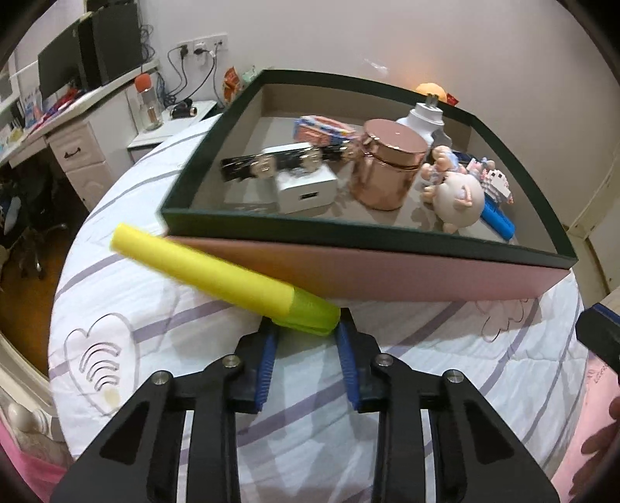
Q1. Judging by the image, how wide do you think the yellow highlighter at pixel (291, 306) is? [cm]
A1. 1.4 cm

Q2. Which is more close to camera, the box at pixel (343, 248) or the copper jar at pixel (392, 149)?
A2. The box

